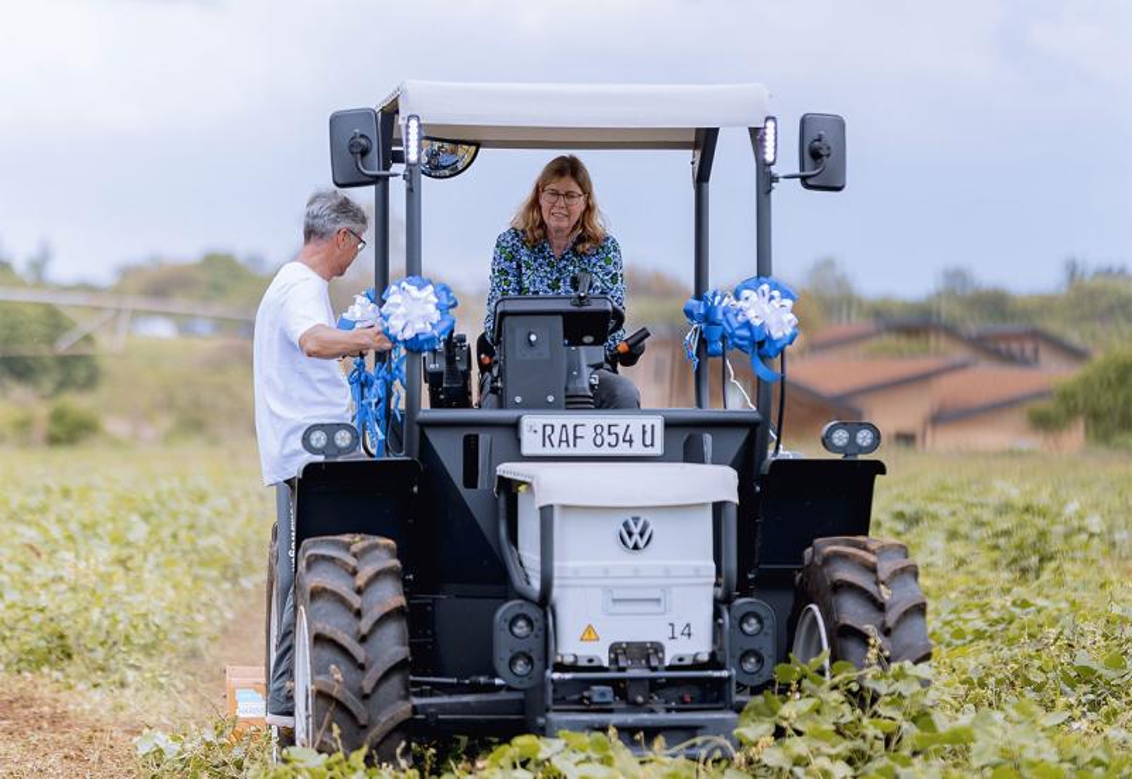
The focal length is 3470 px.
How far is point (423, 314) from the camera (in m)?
12.41
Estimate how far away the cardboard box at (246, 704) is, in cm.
1533.7
